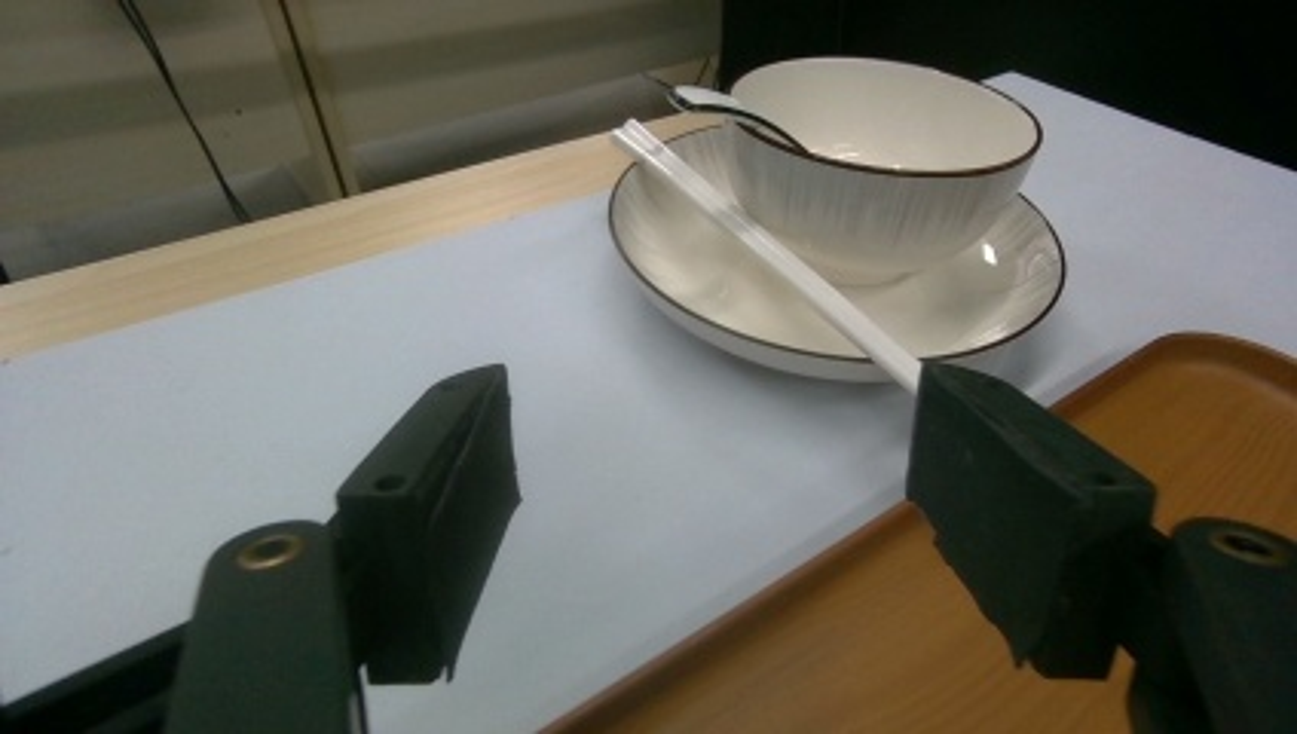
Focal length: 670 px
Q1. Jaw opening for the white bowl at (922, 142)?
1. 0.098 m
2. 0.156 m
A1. 1. 0.098 m

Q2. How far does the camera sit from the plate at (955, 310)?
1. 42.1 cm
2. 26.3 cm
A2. 2. 26.3 cm

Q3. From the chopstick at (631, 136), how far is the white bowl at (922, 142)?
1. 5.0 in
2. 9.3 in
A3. 1. 5.0 in

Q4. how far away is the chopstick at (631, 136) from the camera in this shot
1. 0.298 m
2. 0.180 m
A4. 1. 0.298 m

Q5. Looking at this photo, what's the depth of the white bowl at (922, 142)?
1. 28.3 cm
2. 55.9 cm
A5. 1. 28.3 cm

